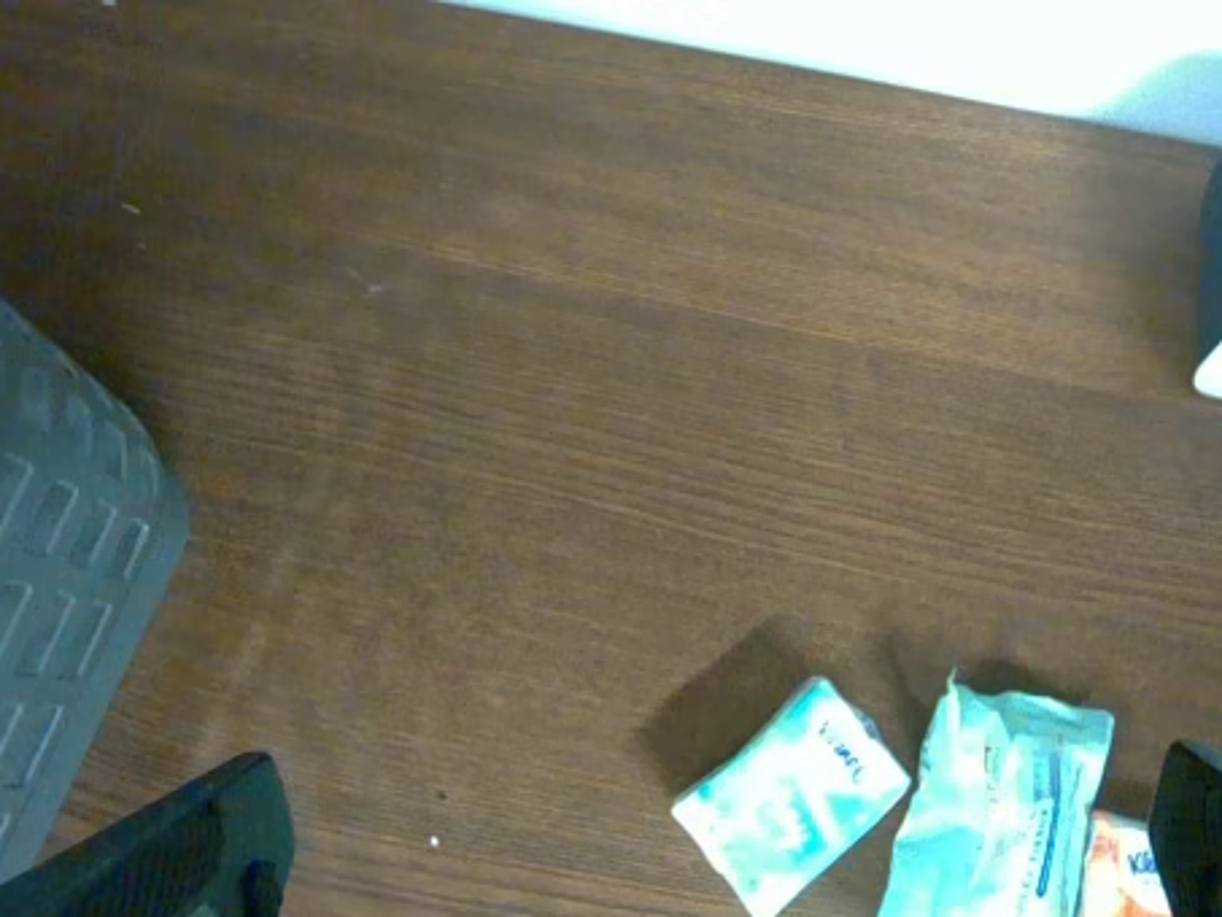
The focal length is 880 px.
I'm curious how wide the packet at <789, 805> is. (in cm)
Approximately 5.1 cm.
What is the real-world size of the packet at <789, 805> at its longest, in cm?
It measures roughly 7.6 cm.
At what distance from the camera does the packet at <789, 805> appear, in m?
Roughly 0.316 m.
